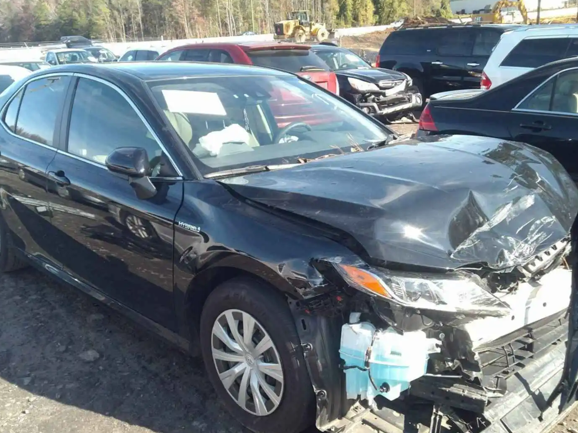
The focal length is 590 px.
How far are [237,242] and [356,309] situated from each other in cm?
68

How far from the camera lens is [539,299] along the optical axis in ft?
9.13

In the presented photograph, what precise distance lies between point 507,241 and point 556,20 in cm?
4845

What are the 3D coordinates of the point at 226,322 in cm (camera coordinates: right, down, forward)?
(-31, 53, 292)

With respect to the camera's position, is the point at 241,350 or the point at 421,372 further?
the point at 241,350

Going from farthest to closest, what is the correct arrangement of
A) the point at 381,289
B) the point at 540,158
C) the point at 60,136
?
the point at 60,136
the point at 540,158
the point at 381,289

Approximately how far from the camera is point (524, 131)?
5644 millimetres

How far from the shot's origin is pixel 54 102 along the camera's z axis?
4.34 m

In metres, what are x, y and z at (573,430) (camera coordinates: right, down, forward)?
(1.44, 1.09, 2.90)

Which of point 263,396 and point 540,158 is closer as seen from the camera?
point 263,396

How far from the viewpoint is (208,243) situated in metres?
2.91

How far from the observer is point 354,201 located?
2605 millimetres

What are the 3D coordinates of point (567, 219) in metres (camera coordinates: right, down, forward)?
(1.41, 0.01, 2.94)

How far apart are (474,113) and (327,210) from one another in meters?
3.96

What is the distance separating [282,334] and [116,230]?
1.43m

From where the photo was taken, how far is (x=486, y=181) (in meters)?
2.87

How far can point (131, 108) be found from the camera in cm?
357

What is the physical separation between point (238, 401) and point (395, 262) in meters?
1.19

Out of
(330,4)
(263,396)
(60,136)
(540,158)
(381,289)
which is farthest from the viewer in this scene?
(330,4)

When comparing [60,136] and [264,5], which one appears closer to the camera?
[60,136]

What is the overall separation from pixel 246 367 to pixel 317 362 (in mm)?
519

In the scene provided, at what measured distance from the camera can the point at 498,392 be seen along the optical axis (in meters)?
2.43

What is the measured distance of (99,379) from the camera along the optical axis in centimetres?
361
